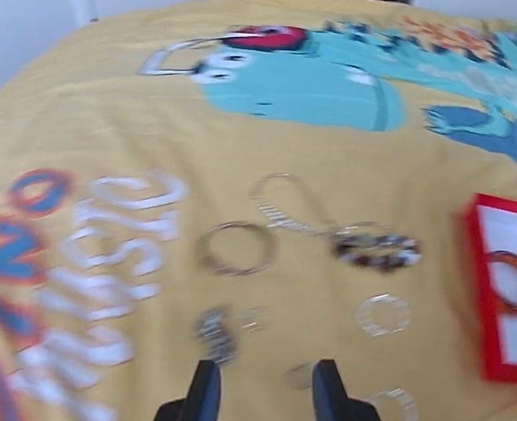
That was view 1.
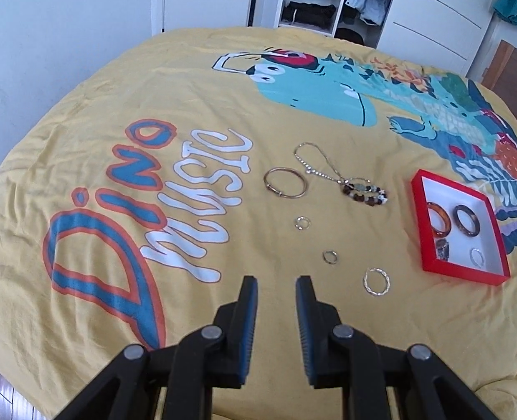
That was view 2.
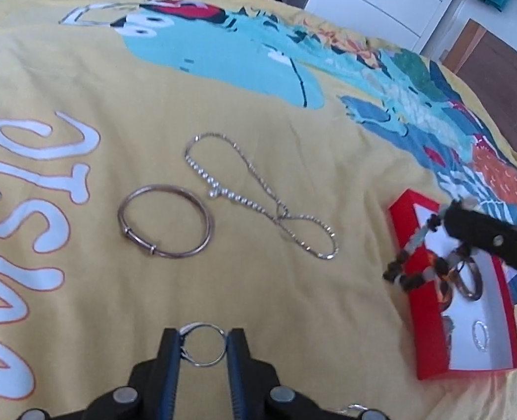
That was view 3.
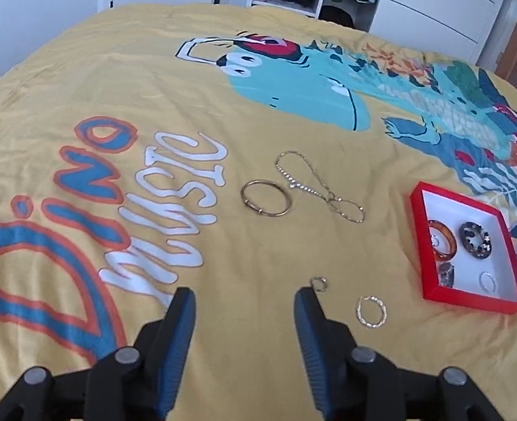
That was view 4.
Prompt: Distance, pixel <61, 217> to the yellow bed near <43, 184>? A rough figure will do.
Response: About 75 mm.

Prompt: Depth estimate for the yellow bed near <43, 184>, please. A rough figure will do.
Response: About 355 mm.

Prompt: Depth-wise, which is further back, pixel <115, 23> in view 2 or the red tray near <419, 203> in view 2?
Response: Pixel <115, 23> in view 2.

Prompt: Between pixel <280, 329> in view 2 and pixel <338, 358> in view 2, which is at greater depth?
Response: Pixel <280, 329> in view 2.

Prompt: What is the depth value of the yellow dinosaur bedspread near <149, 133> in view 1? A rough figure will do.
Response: About 497 mm.

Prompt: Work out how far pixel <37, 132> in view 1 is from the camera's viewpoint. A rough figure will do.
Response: About 532 mm.

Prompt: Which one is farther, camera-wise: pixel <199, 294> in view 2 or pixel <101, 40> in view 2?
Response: Pixel <101, 40> in view 2.

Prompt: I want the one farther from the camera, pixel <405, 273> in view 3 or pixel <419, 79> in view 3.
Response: Pixel <419, 79> in view 3.

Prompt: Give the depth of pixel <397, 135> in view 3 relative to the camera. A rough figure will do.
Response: About 493 mm.

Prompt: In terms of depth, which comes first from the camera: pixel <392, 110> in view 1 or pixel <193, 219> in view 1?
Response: Pixel <193, 219> in view 1.

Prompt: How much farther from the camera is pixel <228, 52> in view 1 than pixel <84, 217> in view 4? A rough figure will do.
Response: 385 mm.

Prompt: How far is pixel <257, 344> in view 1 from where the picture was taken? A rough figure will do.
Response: About 286 mm.

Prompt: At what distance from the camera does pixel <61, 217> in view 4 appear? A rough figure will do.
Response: About 325 mm.

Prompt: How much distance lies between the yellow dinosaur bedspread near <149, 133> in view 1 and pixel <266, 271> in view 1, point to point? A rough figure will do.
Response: About 273 mm.

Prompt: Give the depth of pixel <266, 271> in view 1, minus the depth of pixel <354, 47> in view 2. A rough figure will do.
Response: -655 mm.

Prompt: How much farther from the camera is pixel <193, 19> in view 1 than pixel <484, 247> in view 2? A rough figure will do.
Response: 593 mm.

